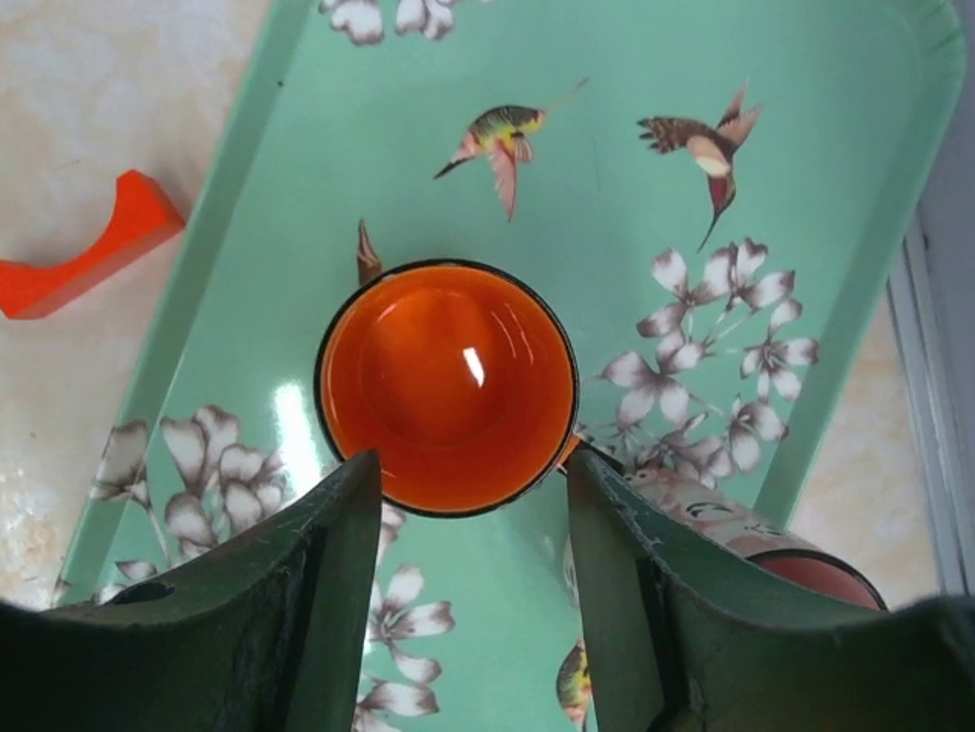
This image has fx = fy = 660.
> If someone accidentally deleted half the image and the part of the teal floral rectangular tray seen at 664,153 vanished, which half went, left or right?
right
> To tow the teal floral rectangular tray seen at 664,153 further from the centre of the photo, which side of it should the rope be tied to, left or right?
right
